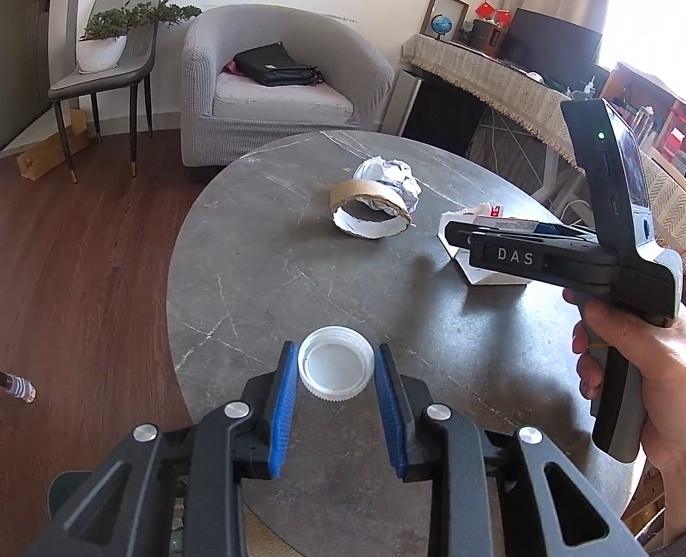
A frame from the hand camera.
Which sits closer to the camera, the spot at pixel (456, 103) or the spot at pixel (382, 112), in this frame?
The spot at pixel (456, 103)
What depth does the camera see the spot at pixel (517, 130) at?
About 131cm
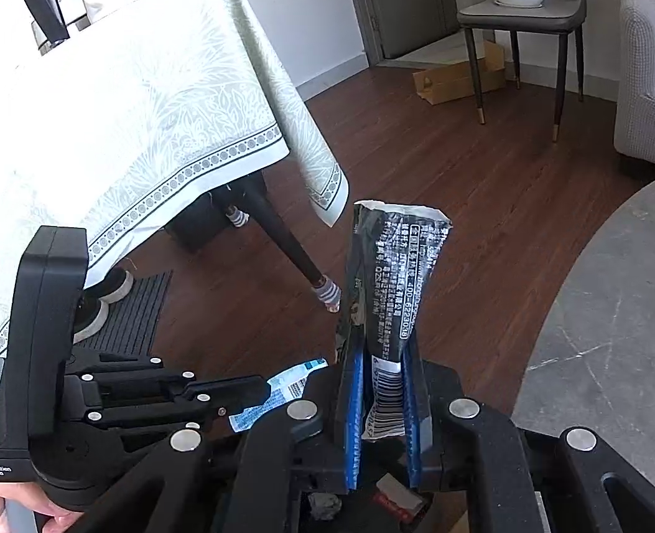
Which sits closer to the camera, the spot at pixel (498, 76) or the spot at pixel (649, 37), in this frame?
The spot at pixel (649, 37)
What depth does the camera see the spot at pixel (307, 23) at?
About 175cm
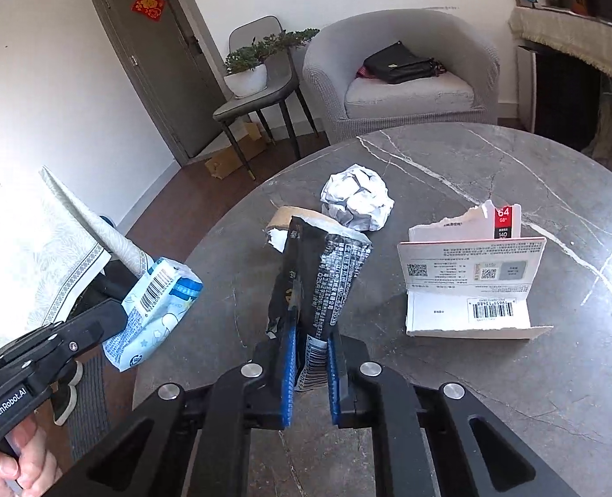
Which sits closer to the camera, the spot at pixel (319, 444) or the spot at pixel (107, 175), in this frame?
The spot at pixel (319, 444)
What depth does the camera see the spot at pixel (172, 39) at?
About 171cm
